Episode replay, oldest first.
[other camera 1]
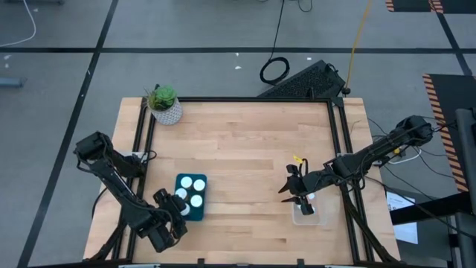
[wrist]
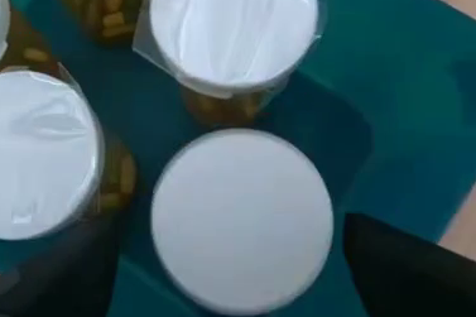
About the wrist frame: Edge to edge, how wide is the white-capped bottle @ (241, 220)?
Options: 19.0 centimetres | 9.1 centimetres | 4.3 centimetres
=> 4.3 centimetres
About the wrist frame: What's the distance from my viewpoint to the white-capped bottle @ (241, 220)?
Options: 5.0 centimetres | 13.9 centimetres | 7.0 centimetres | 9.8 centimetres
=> 9.8 centimetres
